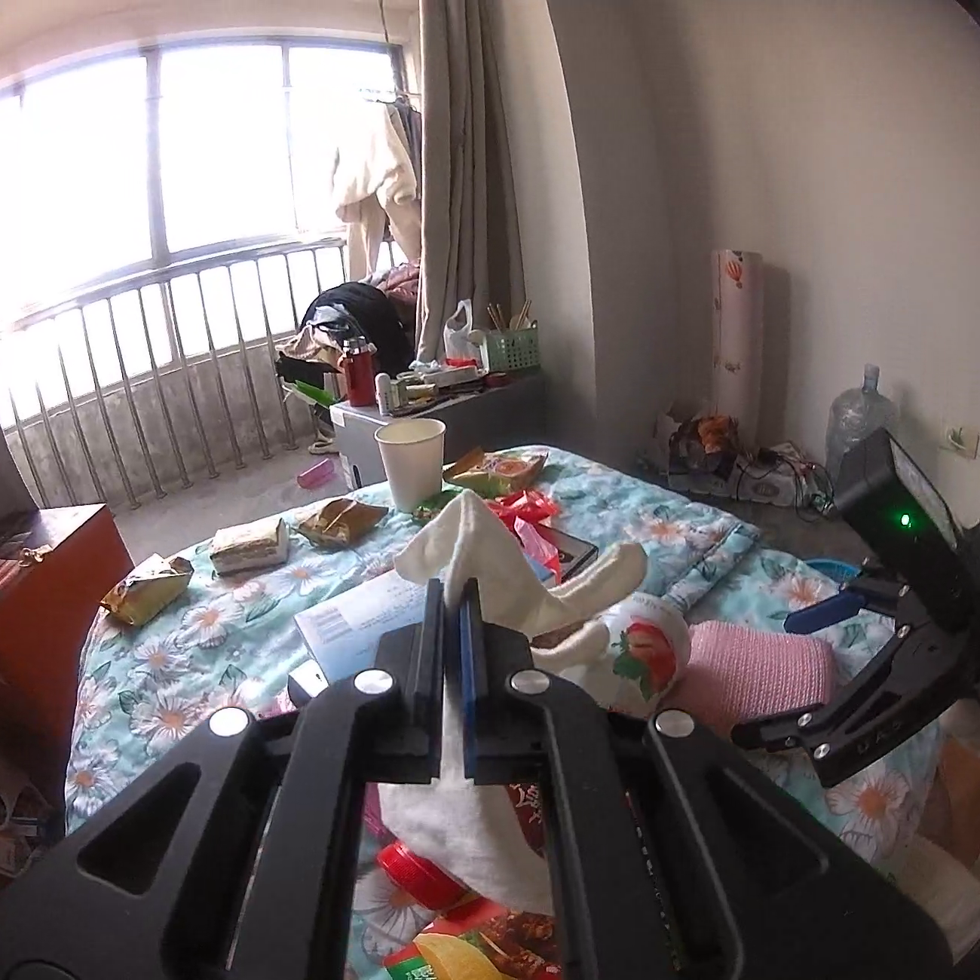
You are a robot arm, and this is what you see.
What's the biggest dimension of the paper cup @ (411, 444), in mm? 88 mm
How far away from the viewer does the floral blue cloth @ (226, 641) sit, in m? 0.308 m
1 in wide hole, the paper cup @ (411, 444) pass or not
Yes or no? no
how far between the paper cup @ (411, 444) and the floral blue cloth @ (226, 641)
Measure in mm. 242 mm
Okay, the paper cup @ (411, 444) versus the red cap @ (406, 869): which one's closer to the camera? the red cap
